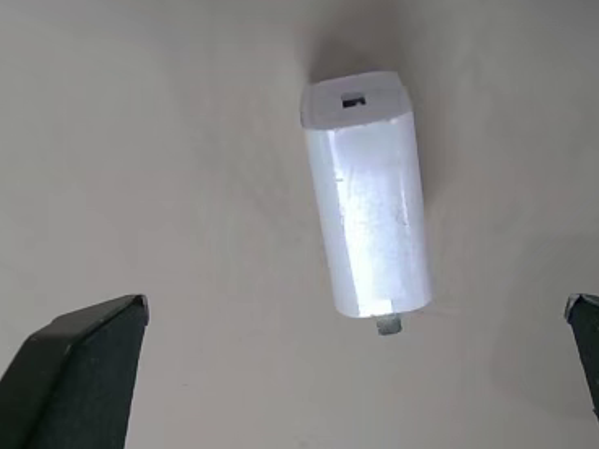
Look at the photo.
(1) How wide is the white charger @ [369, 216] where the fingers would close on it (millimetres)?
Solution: Looks like 21 millimetres.
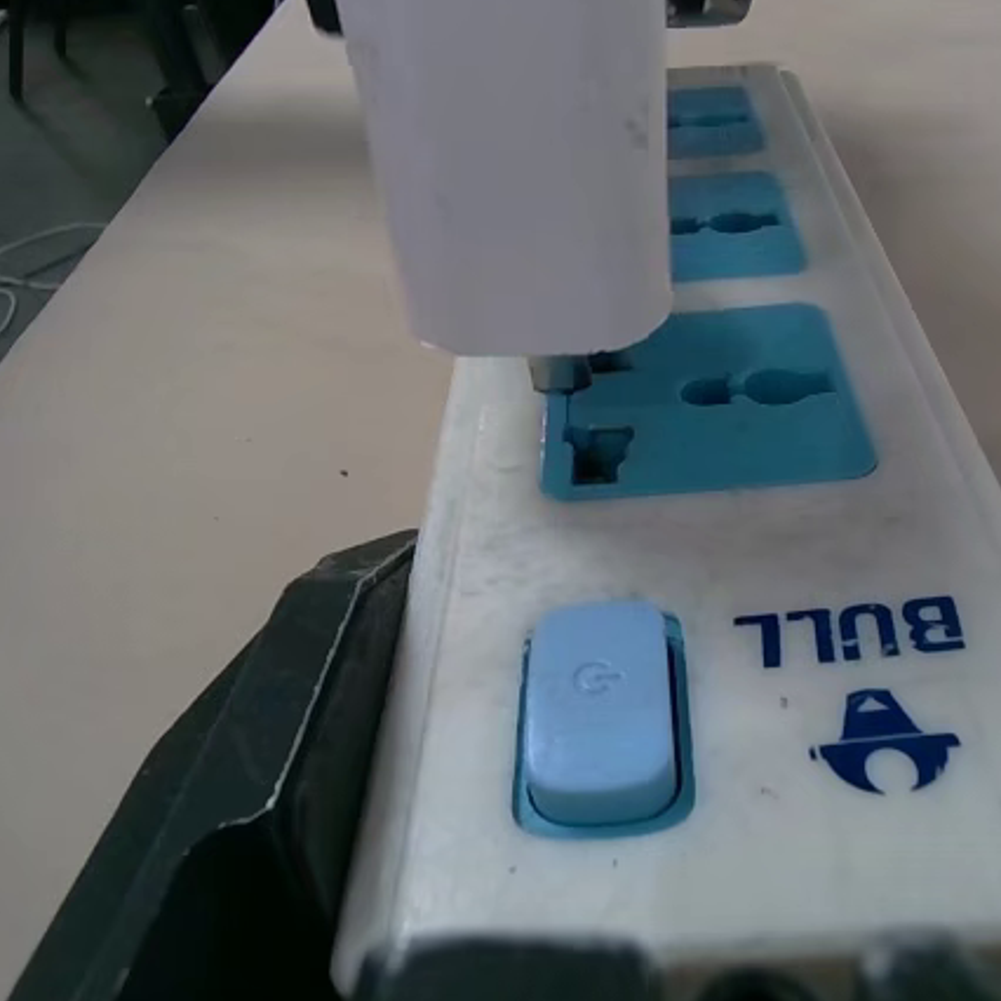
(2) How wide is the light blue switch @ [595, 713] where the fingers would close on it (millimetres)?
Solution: Looks like 11 millimetres.
